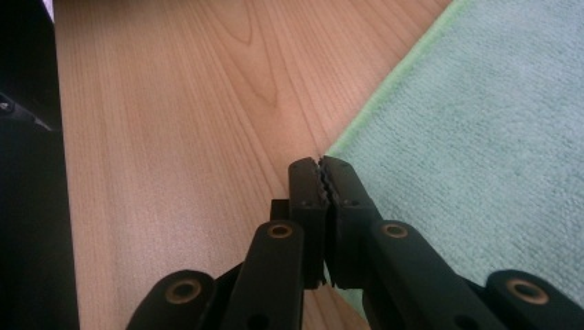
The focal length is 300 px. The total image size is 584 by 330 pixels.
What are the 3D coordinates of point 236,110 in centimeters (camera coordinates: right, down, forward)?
(-2.5, -2.4, 13.5)

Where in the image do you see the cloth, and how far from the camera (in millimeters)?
(482,138), 116 millimeters

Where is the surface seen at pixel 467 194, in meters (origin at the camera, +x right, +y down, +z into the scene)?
(0.064, 0.011, 0.109)

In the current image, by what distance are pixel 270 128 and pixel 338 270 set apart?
2.84 inches

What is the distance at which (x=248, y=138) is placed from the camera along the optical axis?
0.424ft

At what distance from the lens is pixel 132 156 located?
13.4 centimetres

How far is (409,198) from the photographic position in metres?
0.11

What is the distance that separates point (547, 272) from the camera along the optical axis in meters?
0.10

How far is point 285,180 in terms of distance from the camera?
0.12 m

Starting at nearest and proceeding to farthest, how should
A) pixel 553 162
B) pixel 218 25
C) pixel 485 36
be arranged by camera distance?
pixel 553 162 → pixel 485 36 → pixel 218 25

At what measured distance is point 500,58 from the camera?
0.13 metres

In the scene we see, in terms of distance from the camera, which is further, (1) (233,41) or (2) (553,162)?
(1) (233,41)

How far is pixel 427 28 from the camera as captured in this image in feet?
0.45

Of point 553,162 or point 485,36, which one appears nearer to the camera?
point 553,162

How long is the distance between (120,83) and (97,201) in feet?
0.20

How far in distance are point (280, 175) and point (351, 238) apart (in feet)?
0.17

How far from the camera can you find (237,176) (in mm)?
123

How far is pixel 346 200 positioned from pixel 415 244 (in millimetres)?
19
